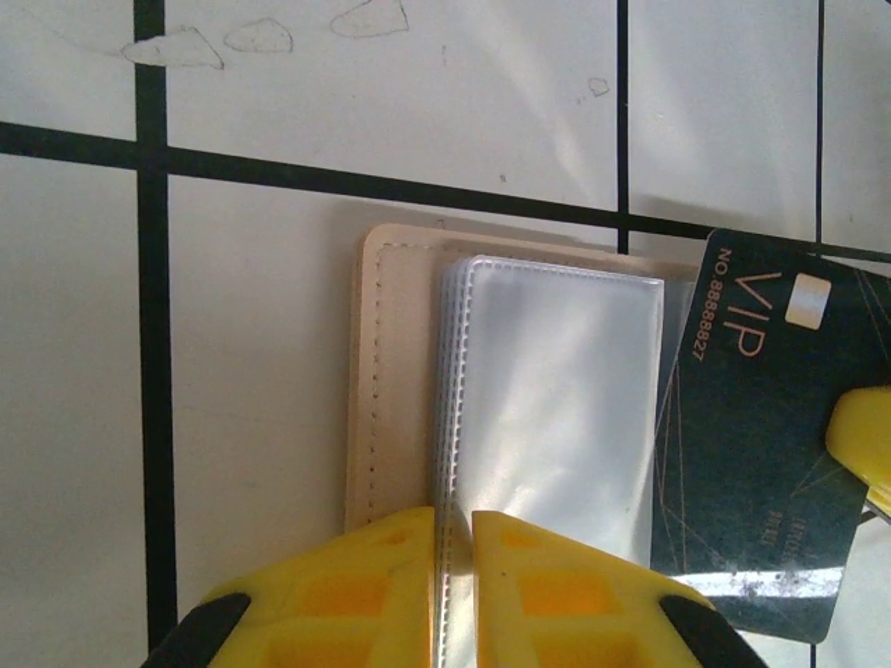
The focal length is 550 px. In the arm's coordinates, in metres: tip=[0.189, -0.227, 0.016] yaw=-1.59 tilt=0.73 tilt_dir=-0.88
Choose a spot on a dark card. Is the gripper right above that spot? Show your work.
Dark card: at (756, 511)
Going straight down, the gripper lands at: (444, 533)
Offset right in the picture ~ 0.073 m
Offset up in the picture ~ -0.006 m (measured in the arm's xy plane; from this camera angle, the point appears above the landing spot)
Picture right, in the arm's axes = (cos(yaw), sin(yaw)) = (cos(-1.59), sin(-1.59)) = (-0.019, -1.000)
Picture up, in the arm's axes = (-sin(yaw), cos(yaw)) = (1.000, -0.019)
Move = offset right * picture right + offset up * picture up = 0.073 * (-0.019, -1.000) + (-0.006) * (1.000, -0.019) = (-0.007, -0.073) m
New position = tip + move = (0.189, -0.227) + (-0.007, -0.073) = (0.182, -0.300) m
Distance to move = sqrt((-0.007)**2 + (-0.073)**2) = 0.073 m
Lined up (within 0.02 m)? 0.073 >= 0.02, so no
